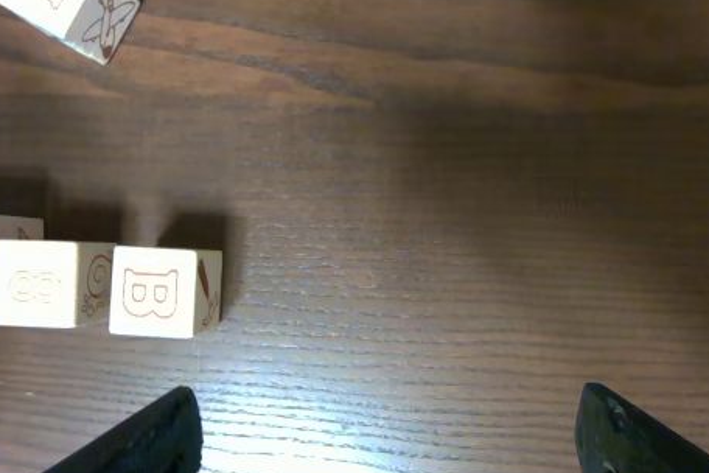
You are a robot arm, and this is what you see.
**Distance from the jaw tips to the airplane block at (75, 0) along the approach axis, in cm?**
12.3 cm

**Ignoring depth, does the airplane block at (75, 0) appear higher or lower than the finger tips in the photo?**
higher

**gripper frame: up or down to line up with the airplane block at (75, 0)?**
up

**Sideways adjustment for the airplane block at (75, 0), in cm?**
left 10.8 cm

